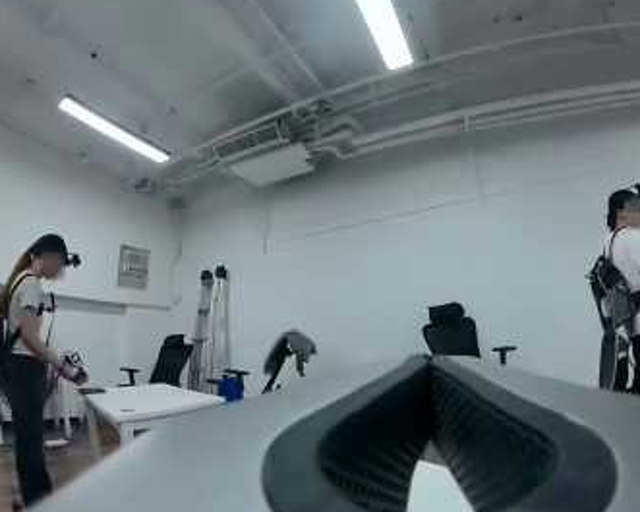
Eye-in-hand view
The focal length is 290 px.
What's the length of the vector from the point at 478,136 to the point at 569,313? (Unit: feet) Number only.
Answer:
6.7
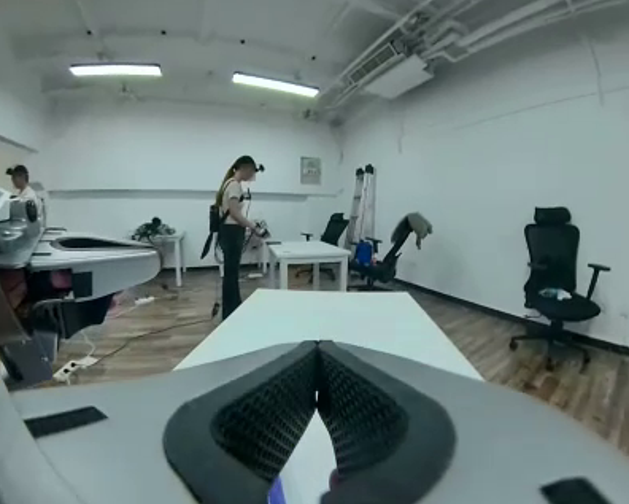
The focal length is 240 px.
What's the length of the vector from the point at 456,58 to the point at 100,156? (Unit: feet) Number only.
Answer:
16.9
